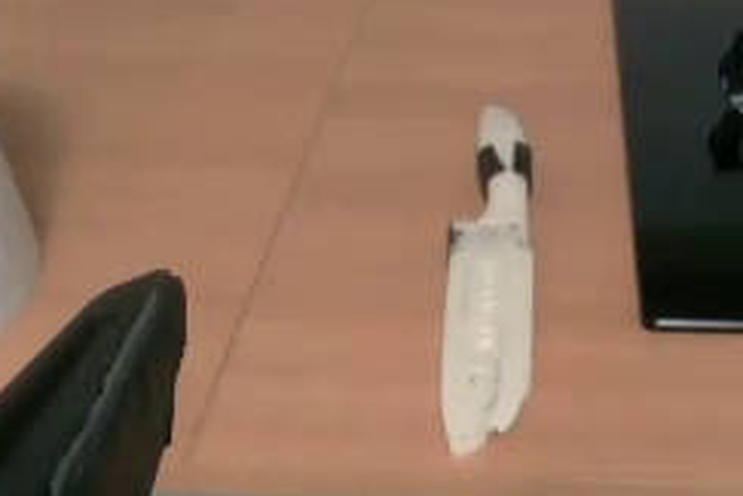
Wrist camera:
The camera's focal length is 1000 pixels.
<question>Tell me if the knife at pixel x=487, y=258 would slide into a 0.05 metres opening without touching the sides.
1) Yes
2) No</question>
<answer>1) Yes</answer>
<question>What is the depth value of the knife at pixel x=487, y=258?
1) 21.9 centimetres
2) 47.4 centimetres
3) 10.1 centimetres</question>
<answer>2) 47.4 centimetres</answer>
